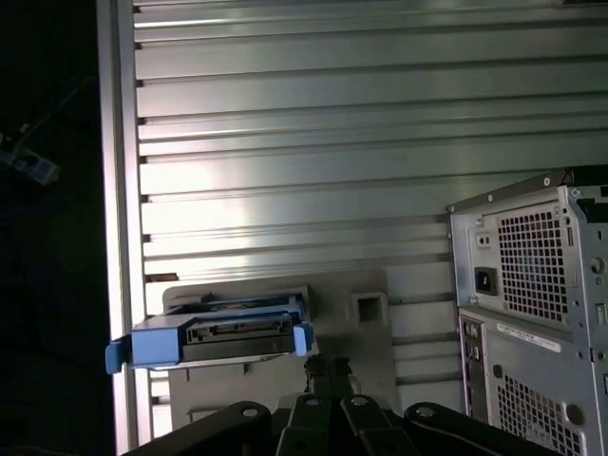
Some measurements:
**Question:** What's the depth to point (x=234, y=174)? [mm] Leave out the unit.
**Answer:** 377

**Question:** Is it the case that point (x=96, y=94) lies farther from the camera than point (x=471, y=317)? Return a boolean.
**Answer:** True

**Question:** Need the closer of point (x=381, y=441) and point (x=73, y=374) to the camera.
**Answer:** point (x=381, y=441)

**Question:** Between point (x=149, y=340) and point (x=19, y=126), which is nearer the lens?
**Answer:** point (x=149, y=340)

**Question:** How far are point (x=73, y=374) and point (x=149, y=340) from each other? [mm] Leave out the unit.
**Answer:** 1201

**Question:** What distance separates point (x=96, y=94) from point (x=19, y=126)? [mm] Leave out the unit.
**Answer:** 261

